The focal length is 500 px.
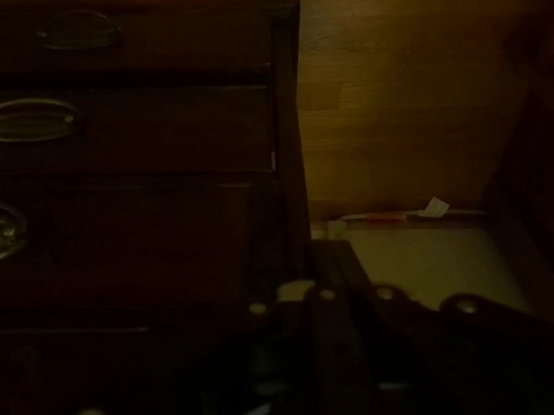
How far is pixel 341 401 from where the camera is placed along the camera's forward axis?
8.2 cm

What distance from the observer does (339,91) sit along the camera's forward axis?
0.928 m

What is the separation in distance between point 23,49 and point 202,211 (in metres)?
0.363

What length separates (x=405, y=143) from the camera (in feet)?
3.290

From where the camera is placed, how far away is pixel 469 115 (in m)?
0.966

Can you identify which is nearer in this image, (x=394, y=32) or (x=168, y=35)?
(x=168, y=35)

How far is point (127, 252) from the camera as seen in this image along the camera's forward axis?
13.25 inches

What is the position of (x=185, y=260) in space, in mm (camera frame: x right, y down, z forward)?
(-61, 36, 331)

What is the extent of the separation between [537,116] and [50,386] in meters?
0.910

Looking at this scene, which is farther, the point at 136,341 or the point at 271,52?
the point at 271,52

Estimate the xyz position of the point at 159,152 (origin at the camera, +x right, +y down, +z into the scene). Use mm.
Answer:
(-104, -49, 432)

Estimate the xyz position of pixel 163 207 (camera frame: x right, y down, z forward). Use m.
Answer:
(-0.086, 0.000, 0.374)

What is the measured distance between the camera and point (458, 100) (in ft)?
3.100

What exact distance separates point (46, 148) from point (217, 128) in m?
0.154

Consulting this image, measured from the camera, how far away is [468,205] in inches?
43.63

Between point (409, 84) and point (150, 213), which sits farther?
point (409, 84)

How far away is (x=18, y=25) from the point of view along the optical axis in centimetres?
62.7

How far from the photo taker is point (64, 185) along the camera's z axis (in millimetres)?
393

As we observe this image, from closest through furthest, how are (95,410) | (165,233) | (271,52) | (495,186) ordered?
(95,410), (165,233), (271,52), (495,186)

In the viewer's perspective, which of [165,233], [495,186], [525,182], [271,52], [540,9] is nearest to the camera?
[165,233]

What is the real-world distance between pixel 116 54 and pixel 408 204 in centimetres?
73.5

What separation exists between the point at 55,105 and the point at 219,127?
0.170m

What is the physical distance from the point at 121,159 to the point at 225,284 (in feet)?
0.565
